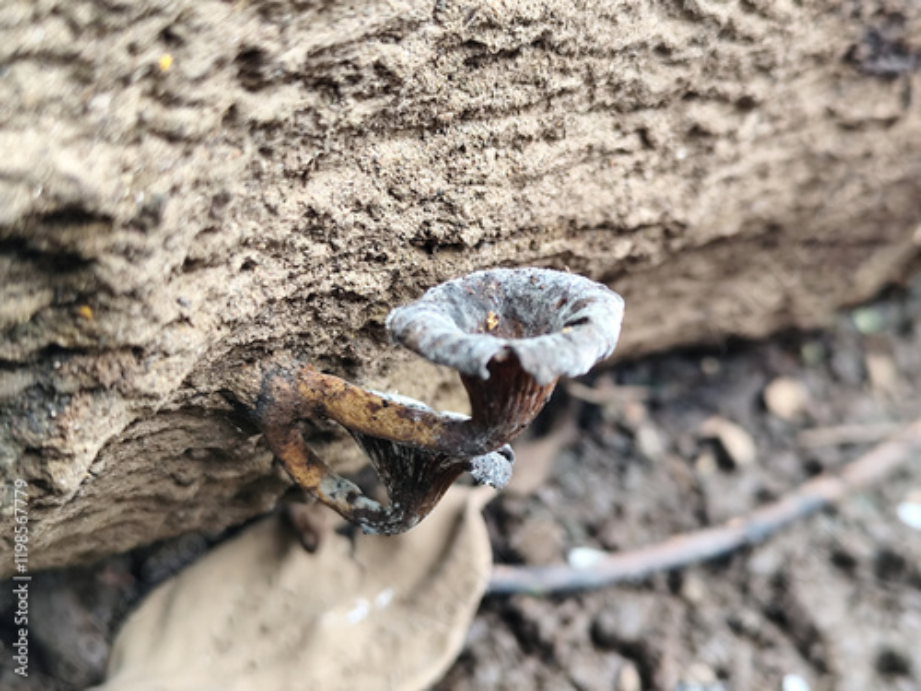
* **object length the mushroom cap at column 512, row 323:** 3 centimeters
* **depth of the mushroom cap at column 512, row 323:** 17 centimeters
